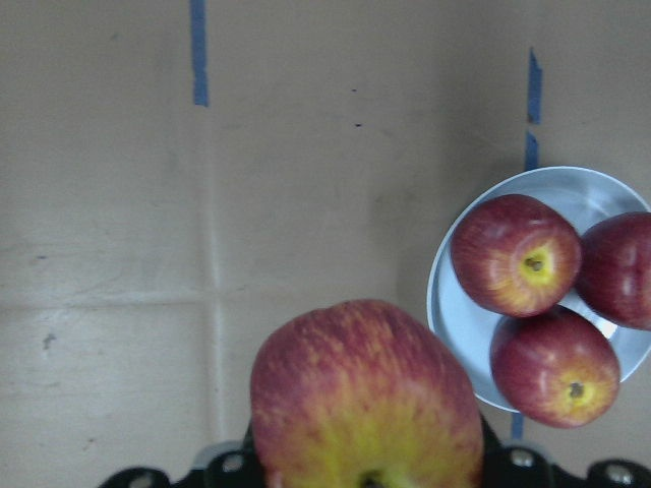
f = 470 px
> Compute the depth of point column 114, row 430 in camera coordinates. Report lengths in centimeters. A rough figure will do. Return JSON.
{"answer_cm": 35}
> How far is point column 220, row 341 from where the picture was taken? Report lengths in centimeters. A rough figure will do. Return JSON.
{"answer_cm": 35}
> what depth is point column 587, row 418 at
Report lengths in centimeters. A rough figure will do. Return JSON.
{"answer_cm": 30}
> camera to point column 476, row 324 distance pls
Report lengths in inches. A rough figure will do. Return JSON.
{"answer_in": 14}
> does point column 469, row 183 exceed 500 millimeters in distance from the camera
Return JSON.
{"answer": false}
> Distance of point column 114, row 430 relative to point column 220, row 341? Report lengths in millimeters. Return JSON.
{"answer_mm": 105}
